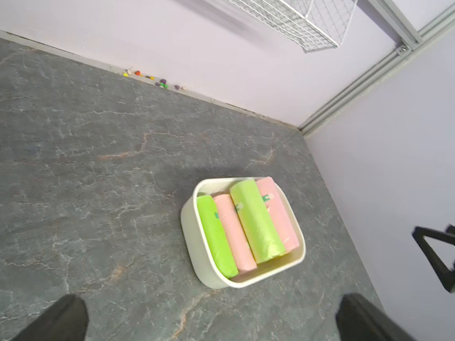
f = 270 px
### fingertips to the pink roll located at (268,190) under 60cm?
Yes

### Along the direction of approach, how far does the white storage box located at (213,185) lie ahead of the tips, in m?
0.329m

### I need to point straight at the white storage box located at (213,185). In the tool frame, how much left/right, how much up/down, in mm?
Right by 12mm, down by 162mm

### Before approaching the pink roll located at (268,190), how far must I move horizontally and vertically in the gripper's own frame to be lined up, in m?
Right by 0.116m, down by 0.190m

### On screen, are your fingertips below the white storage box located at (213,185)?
Yes

